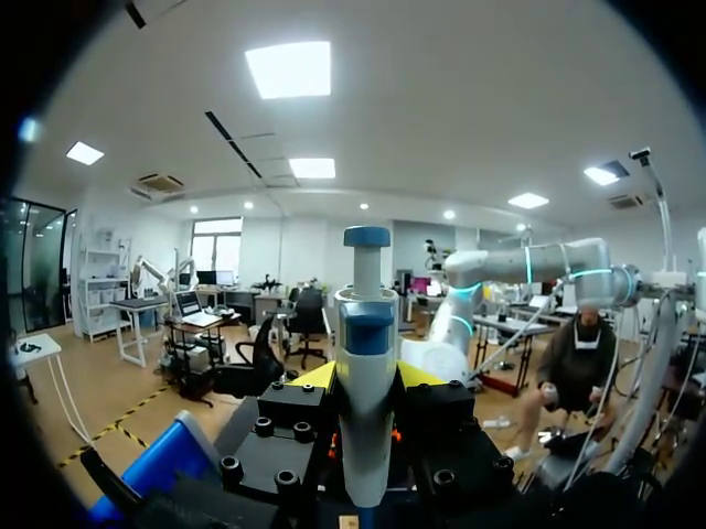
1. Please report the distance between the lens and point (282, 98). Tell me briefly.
About 1.46 meters.
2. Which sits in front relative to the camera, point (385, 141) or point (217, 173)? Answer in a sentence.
The nearer one is point (385, 141).
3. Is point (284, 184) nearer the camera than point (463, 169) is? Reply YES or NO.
NO.
